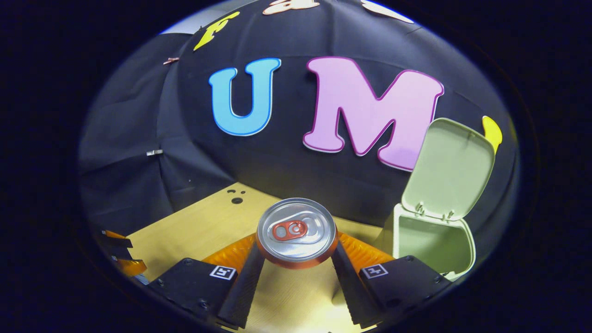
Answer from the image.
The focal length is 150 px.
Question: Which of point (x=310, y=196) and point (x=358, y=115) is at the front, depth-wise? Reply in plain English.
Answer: Between point (x=358, y=115) and point (x=310, y=196), the nearer to the camera turns out to be point (x=358, y=115).

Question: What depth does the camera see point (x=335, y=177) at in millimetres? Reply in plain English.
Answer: Point (x=335, y=177) has a depth from the camera of 442 millimeters.

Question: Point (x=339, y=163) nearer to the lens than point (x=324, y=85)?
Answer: no

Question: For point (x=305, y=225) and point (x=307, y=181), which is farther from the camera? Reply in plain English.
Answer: Between point (x=305, y=225) and point (x=307, y=181), the object deeper in the scene is point (x=307, y=181).

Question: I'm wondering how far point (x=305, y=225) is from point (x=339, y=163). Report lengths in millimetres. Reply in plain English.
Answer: The segment joining point (x=339, y=163) and point (x=305, y=225) has a length of 335 millimeters.

